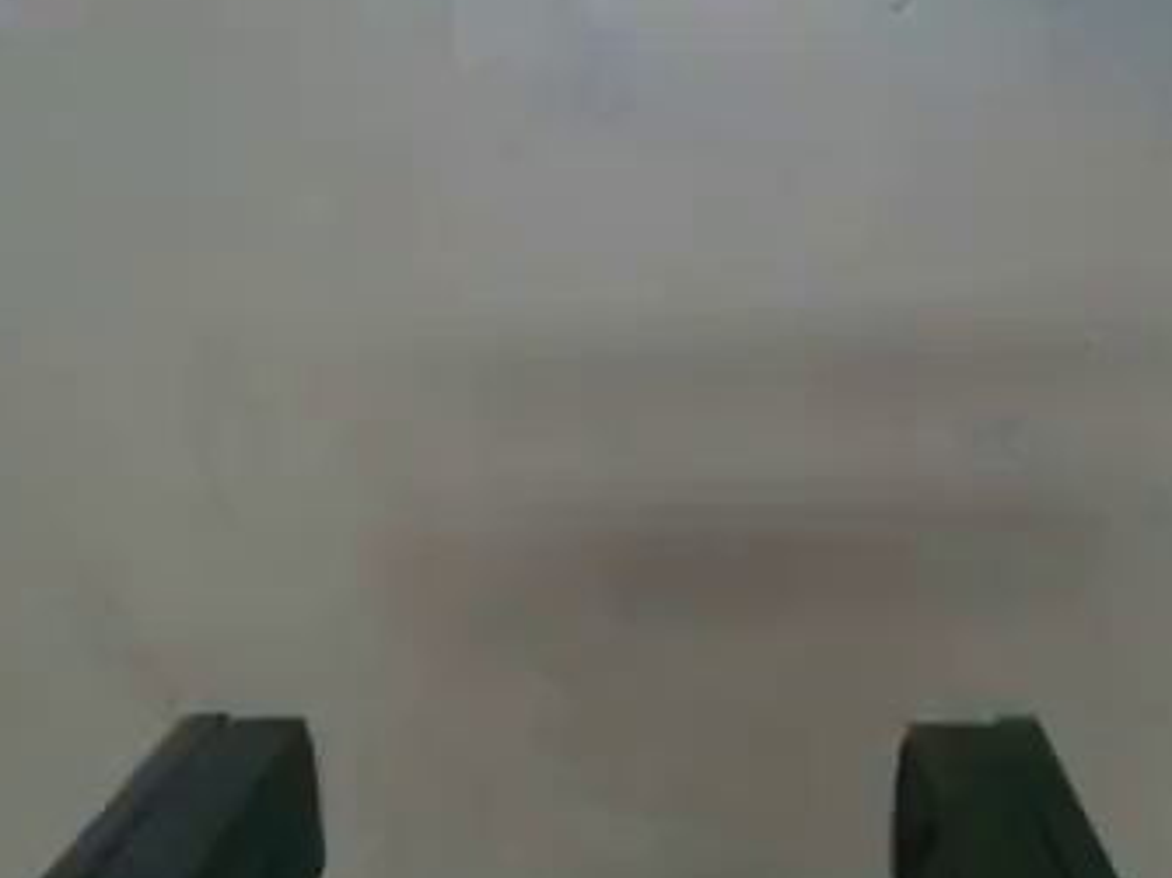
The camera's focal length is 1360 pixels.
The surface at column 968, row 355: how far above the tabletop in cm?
0.0 cm
